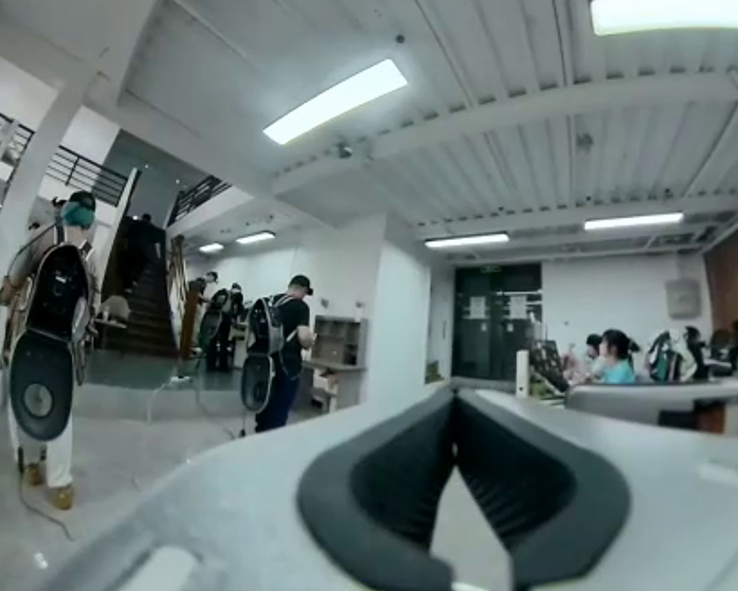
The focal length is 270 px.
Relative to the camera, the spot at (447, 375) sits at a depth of four hundred ninety-three centimetres.
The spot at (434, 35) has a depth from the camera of one hundred fifteen centimetres.
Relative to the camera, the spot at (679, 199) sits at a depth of one hundred seventy-three centimetres.
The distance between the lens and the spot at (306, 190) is three hundred forty-six centimetres.
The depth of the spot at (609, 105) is one hundred four centimetres.
